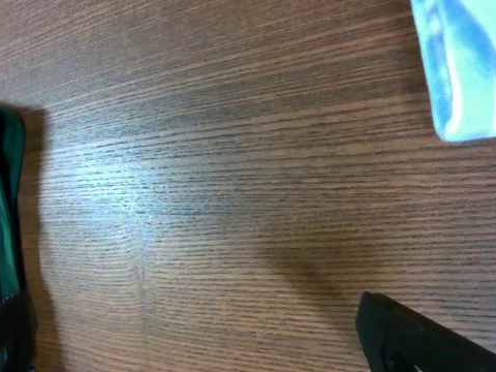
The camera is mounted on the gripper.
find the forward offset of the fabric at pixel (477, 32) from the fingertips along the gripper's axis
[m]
0.026 m
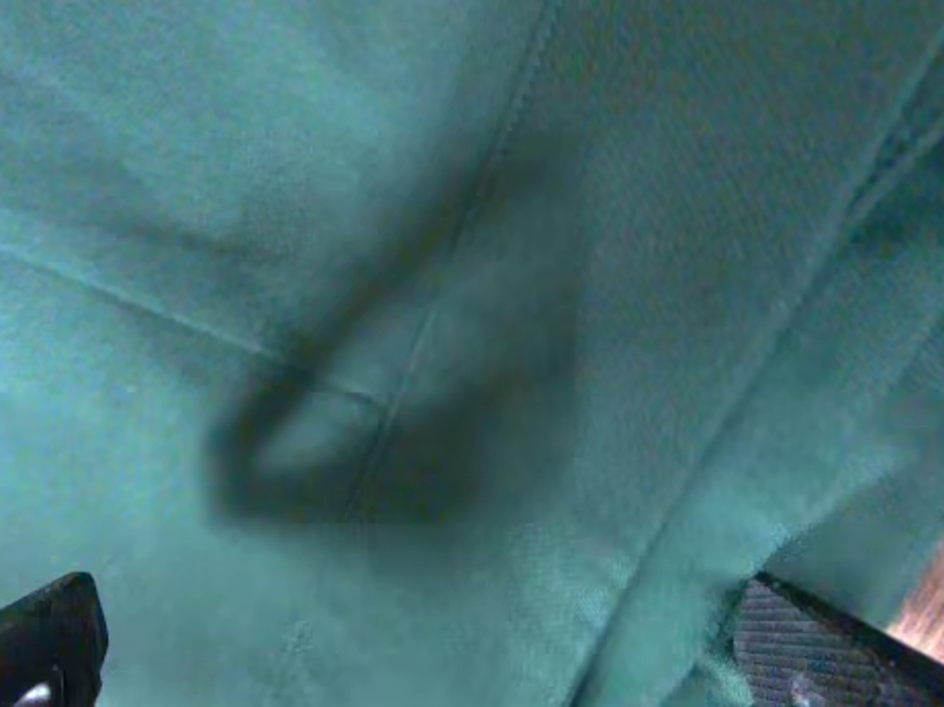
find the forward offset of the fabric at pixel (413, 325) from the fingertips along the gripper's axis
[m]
0.021 m
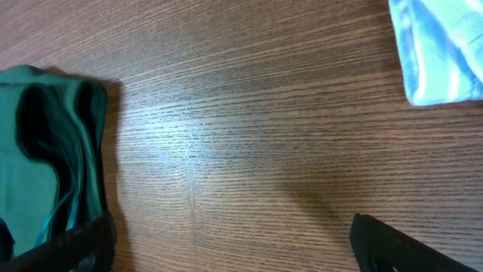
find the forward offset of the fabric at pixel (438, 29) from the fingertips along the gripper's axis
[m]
0.026 m
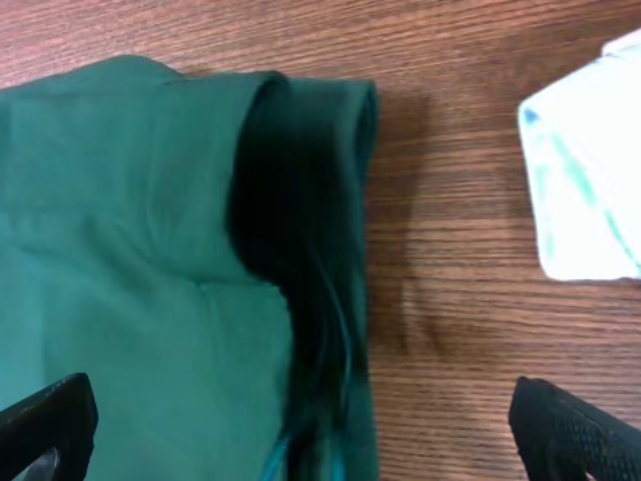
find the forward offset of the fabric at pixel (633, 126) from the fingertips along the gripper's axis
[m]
0.031 m
